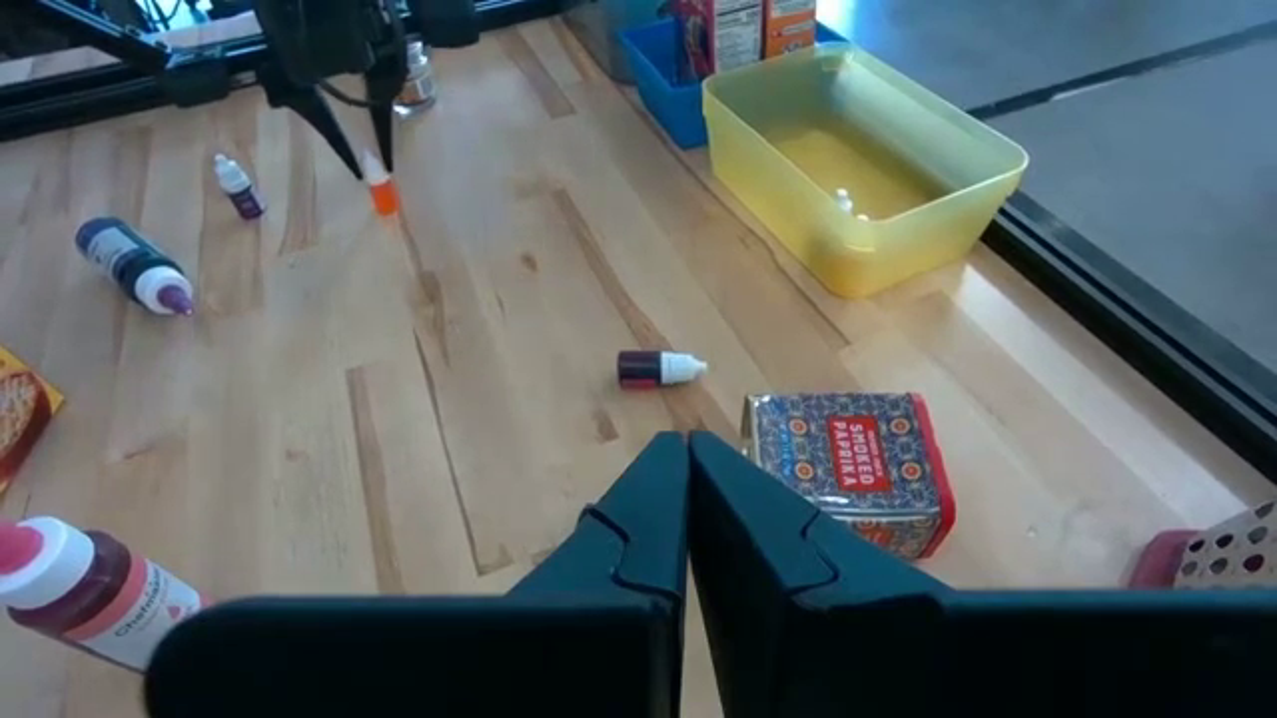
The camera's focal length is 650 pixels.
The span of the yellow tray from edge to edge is 20.7 cm.
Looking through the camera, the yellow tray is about 50.4 cm away.
